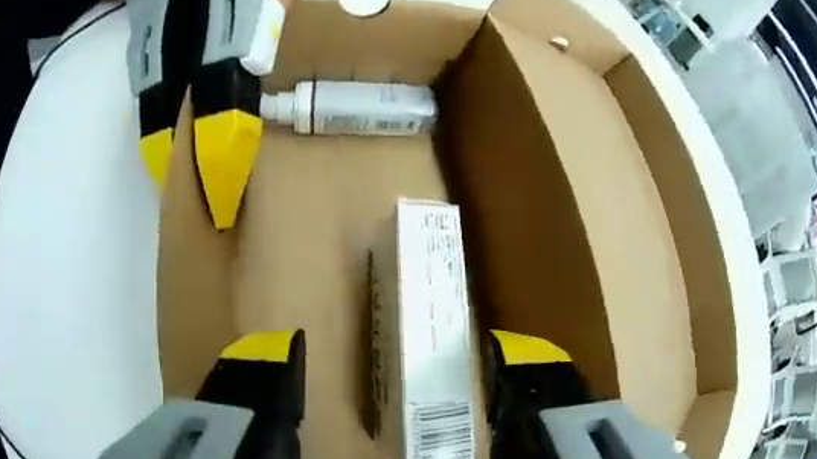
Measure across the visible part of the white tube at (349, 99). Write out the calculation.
Real size ≈ 3.4 cm
Endpoints: (349, 81), (349, 133)
Size in pixels = 133 − 81 = 52 px
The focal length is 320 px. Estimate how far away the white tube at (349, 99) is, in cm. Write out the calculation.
Depth = focal length × real size ÷ size in pixels = 320 × 3.4 ÷ 52 = 20.9 cm
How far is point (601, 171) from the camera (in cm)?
14.1
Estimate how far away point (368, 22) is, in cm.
16.4
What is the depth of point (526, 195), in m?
0.149
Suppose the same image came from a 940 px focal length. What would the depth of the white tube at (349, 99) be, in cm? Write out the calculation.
Depth = focal length × real size ÷ size in pixels = 940 × 3.4 ÷ 52 = 61.5 cm
